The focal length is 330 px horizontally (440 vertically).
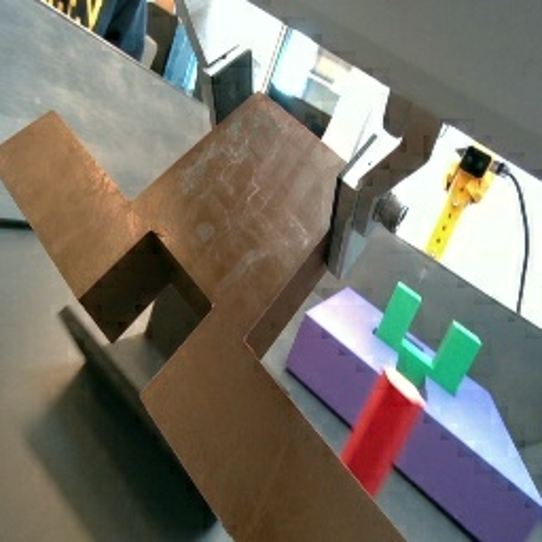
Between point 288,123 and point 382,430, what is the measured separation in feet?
0.385

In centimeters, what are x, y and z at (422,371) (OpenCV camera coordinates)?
(18.5, 8.9, 38.7)

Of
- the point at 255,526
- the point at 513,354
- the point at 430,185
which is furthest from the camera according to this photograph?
the point at 430,185

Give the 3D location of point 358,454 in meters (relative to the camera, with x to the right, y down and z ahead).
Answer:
(0.048, 0.070, 0.168)

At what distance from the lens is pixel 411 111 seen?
0.089 metres

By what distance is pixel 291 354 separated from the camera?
0.349m

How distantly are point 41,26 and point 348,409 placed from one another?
1.492 ft

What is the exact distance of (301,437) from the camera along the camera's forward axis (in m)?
0.091

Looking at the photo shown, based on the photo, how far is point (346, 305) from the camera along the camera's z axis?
0.447m

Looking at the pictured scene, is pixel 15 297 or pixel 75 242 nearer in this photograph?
pixel 75 242

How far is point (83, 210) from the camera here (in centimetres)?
12.2

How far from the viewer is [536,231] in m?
1.246

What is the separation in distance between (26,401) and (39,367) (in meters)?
0.024

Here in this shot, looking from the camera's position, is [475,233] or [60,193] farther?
[475,233]

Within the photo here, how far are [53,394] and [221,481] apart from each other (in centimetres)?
15.5

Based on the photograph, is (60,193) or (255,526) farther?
(60,193)

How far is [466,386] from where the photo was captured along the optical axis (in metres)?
0.436

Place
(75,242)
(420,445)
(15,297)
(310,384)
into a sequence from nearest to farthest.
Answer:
(75,242) < (15,297) < (420,445) < (310,384)

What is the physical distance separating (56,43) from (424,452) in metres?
0.507

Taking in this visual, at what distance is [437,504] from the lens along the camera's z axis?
30.2 cm

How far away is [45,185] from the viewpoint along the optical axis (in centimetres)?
12.6

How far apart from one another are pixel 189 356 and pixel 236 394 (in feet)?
0.056

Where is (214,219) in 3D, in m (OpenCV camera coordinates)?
(-0.018, -0.014, 0.119)
